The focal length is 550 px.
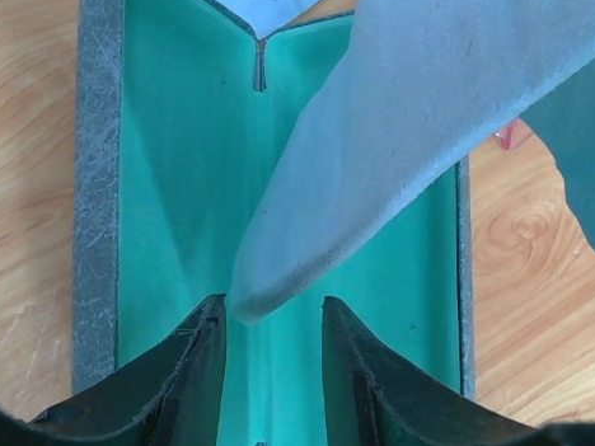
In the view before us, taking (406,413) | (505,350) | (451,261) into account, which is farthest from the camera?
(505,350)

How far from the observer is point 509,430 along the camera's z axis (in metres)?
0.066

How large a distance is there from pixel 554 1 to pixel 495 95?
14 millimetres

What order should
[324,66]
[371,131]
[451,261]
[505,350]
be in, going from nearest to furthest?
[371,131] < [451,261] < [324,66] < [505,350]

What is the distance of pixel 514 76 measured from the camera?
0.080 meters

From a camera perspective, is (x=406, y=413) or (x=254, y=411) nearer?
(x=406, y=413)

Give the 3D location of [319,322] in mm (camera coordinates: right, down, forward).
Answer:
(7, 33, 181)

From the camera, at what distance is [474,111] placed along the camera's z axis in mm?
86

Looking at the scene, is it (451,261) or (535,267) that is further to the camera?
(535,267)

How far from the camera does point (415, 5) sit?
0.110m

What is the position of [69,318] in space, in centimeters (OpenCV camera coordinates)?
(-7.5, 3.1, 17.6)

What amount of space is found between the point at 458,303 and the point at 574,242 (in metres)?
0.109

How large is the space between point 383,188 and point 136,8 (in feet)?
0.289

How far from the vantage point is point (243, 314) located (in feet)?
0.493

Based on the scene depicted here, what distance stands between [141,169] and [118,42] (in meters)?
0.032

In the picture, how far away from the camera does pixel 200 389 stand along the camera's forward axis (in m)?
0.094

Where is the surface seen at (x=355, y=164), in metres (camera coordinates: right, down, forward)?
(0.012, -0.012, 0.116)

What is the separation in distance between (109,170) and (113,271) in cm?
2.4

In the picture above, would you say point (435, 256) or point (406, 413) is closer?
point (406, 413)

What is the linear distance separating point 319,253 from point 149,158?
5.9 cm

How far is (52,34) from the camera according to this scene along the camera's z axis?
183 millimetres

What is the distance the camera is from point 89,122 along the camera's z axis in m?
0.135

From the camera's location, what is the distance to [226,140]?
18.1 cm
